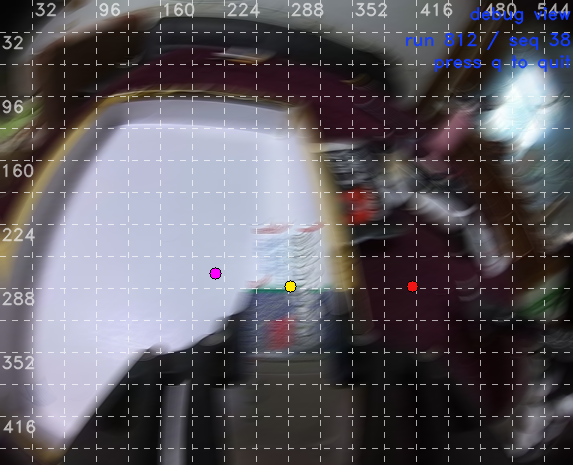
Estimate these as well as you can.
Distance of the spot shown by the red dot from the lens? ~7.0 inches.
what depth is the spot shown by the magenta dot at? ~5.1 inches.
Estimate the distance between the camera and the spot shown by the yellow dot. ~4.0 inches.
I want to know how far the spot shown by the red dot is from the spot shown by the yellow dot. ~5.5 inches.
